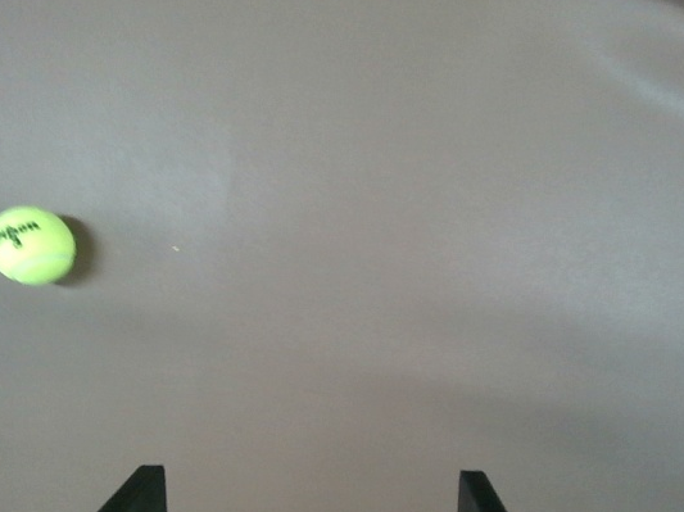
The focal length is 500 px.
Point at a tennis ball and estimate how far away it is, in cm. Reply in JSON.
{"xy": [30, 245], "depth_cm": 42.3}
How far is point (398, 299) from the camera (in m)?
0.486
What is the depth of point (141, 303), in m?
0.488
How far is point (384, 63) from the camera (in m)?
0.459
